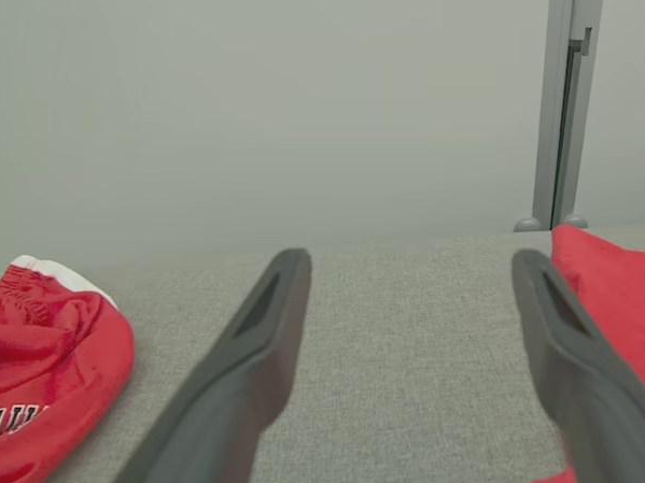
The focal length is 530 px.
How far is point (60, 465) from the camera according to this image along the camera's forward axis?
272 millimetres

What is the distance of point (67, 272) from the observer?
0.425 metres

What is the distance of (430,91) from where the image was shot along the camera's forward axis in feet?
2.148

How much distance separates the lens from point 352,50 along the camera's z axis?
643mm

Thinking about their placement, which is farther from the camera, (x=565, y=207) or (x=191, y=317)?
(x=565, y=207)

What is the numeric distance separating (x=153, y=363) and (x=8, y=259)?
1.956 ft

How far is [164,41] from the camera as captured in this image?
0.664 meters

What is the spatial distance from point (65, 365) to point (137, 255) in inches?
19.31

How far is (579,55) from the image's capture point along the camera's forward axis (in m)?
0.621

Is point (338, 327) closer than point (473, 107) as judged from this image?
Yes

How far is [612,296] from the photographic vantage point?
0.308 m

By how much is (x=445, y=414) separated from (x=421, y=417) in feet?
0.039

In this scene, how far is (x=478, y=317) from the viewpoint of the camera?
1.070ft

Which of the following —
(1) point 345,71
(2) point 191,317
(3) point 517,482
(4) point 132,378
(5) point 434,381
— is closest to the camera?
(3) point 517,482

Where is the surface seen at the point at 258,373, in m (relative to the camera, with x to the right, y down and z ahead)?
(-0.009, 0.019, 0.080)

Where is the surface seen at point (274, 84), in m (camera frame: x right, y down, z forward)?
(-0.058, -0.195, 0.673)

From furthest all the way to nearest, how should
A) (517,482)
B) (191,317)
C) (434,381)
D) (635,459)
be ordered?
(191,317), (434,381), (517,482), (635,459)

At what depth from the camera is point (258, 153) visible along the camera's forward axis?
2.349ft

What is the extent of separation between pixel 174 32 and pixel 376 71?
9.48 inches

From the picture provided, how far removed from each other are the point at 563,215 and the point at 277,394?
72.7cm

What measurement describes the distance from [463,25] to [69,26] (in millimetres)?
464

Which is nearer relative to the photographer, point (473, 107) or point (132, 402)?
point (132, 402)

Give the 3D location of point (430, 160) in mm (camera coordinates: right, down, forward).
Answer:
(145, -108, 696)
